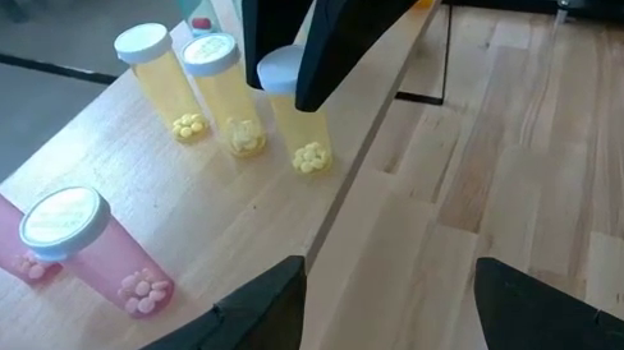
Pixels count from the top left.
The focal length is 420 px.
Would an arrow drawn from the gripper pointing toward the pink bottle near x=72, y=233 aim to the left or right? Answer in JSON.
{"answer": "left"}
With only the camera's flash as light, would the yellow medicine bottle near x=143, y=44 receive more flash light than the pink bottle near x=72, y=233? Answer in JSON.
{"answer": "no"}
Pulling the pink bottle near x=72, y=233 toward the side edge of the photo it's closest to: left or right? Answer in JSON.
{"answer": "left"}
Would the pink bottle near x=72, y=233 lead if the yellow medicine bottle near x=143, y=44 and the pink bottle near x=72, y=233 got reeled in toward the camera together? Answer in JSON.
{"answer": "yes"}
